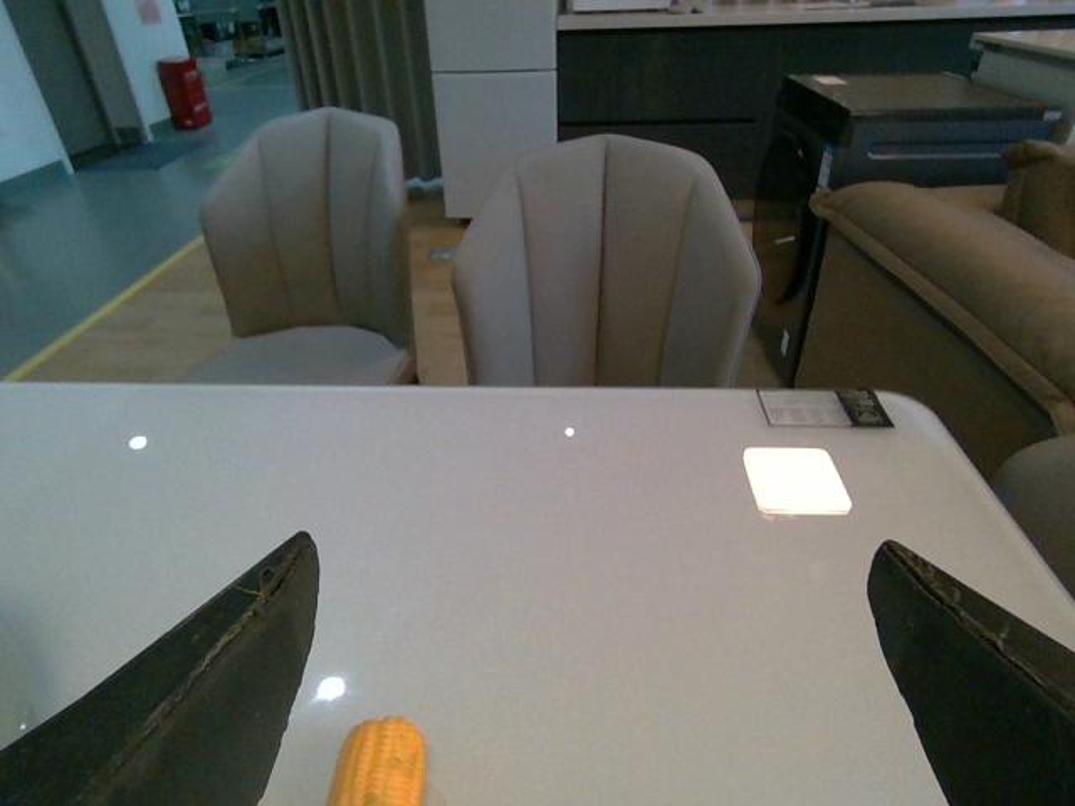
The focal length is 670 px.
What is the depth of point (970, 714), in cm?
8.0
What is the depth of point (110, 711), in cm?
6.5
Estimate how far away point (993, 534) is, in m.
0.592
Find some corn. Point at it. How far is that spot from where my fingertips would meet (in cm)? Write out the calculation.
Where the fingertips would meet: pixel (590, 561), depth ≈ 10.0 cm
Corn: pixel (377, 764), depth ≈ 35.7 cm
Forward = object depth - fingertip depth = 35.7 - 10.0 = 25.7 cm
Right of the fingertips ≈ -9.4 cm
Down from the fingertips ≈ 16.8 cm
Straight-line distance = sqrt(forward^2 + right^2 + down^2) = sqrt(25.7^2 + (-9.4)^2 + 16.8^2) = 32.1 cm
